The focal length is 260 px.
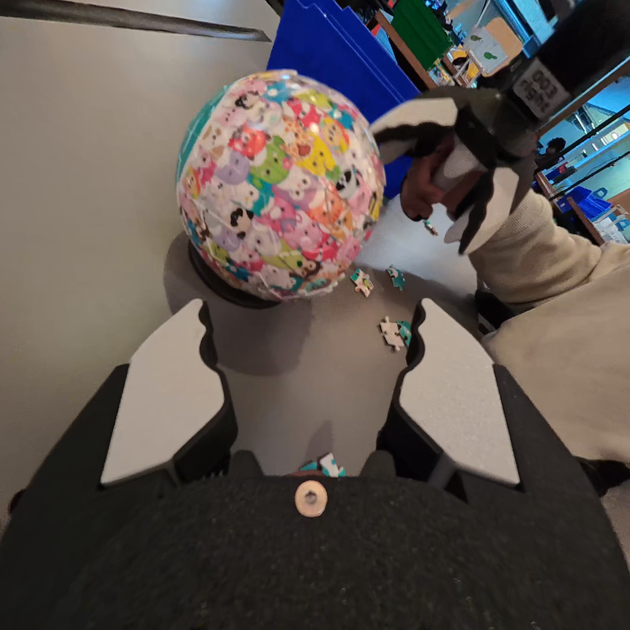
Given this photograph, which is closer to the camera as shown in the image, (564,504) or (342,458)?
(564,504)

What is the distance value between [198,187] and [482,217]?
0.690ft

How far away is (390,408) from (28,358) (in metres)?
0.17

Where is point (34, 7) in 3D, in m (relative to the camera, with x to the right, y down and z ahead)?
(-0.222, -0.243, 0.209)

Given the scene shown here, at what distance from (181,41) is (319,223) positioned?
36.1 centimetres

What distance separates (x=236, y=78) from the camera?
33.8cm

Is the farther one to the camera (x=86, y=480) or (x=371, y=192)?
(x=371, y=192)

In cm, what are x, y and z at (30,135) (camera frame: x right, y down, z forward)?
(-18.1, -11.4, 16.8)

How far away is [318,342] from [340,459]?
0.09m

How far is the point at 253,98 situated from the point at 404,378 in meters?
0.13

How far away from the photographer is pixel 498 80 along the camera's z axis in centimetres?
215.2

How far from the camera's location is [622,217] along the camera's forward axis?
1790 millimetres

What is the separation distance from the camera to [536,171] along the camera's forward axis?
9.580 feet

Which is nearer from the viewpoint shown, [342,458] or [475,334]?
[342,458]

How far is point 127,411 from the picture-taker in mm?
69

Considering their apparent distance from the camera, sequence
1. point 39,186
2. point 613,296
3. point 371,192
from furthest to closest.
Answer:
point 613,296 > point 39,186 > point 371,192

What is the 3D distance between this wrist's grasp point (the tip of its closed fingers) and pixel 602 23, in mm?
254

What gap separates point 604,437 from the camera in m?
0.26

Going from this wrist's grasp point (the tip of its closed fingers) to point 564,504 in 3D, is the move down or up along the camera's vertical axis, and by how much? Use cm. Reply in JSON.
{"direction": "down", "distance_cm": 4.7}

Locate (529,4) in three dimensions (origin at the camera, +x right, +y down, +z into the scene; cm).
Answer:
(383.6, -555.6, 472.8)

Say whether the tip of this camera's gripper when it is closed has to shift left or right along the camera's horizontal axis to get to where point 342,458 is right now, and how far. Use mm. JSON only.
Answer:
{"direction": "right", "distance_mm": 22}

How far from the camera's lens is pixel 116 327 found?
0.15 meters

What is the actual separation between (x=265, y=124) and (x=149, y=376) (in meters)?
0.11

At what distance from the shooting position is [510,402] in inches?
2.83

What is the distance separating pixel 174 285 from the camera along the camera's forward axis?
181mm

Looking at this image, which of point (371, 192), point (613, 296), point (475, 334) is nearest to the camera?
point (371, 192)

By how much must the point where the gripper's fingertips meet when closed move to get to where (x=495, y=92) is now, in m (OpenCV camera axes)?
(0.164, -0.191, 0.095)
